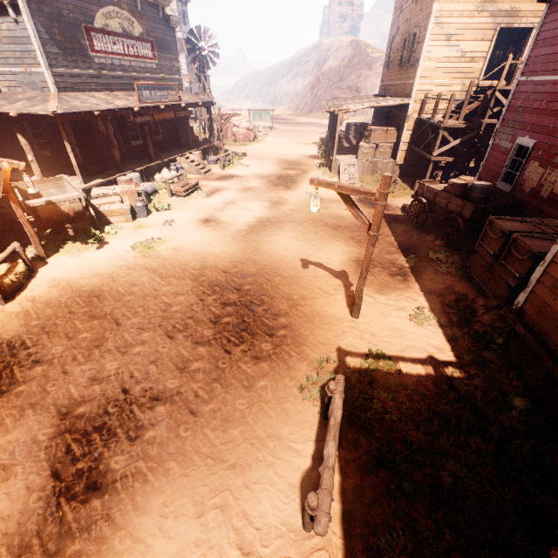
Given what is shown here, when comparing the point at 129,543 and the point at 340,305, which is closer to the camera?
the point at 129,543

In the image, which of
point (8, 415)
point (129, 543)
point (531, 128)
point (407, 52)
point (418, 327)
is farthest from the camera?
point (407, 52)

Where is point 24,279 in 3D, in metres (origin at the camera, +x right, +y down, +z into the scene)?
(-7.03, 0.01, 7.71)

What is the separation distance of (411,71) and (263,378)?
1863cm

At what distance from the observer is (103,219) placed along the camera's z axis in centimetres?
1098

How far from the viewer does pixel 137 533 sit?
352cm

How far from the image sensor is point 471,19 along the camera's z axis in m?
13.4

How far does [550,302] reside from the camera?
477 centimetres

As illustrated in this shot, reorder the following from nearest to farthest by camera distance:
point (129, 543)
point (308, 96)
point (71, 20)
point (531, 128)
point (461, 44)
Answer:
1. point (129, 543)
2. point (531, 128)
3. point (71, 20)
4. point (461, 44)
5. point (308, 96)

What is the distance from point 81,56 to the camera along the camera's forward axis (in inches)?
499

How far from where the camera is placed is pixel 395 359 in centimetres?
581

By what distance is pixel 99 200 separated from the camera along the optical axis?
11.5 meters

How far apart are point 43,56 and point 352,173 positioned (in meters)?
15.2

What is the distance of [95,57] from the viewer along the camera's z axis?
43.6 ft

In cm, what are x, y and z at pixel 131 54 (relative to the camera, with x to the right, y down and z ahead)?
(-801, -1217, 1512)

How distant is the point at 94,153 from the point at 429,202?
50.1 ft

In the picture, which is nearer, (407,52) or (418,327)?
(418,327)

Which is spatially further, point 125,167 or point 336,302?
point 125,167

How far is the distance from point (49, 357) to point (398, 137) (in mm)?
19479

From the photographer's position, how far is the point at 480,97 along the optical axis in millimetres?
14828

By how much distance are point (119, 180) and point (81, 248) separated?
5270 millimetres

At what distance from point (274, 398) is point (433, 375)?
321 cm

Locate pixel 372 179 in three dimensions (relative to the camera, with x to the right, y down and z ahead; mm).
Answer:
(5790, -6167, 17234)
